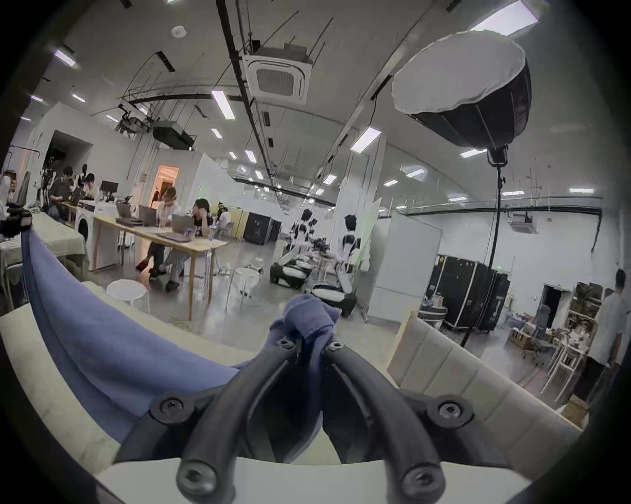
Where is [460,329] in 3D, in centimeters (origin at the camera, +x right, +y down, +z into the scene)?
(306.9, 164.6, 295.7)

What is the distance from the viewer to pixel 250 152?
6.268 meters

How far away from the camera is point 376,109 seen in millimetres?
4083

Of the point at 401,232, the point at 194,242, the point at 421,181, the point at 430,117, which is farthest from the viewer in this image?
the point at 421,181

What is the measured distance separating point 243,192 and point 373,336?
7.831 metres

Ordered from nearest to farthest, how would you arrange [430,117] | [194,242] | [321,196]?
[430,117] < [194,242] < [321,196]

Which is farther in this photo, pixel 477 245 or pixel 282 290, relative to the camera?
pixel 477 245

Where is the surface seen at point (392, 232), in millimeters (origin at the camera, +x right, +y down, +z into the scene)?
(1203, -305, 2771)

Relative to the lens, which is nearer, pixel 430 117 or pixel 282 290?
pixel 430 117

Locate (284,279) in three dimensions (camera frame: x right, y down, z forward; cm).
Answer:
(-58.1, 50.8, 347.9)

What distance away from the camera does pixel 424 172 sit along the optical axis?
632.8 centimetres

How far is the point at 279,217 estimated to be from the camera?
814.5 centimetres

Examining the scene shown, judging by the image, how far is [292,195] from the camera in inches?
320.98

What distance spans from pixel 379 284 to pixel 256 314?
1.908 metres

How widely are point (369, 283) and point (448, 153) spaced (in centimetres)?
547.1

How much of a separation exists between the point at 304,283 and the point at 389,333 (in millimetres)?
1865

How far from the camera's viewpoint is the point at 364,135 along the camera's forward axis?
3.316 m

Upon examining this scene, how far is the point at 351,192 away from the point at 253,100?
3889mm

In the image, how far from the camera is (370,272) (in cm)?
320.2

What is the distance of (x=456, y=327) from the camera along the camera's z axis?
112.90 inches

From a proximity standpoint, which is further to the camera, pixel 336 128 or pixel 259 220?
pixel 259 220

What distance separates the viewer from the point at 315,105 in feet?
15.144

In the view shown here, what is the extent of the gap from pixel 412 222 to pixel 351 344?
2.059m
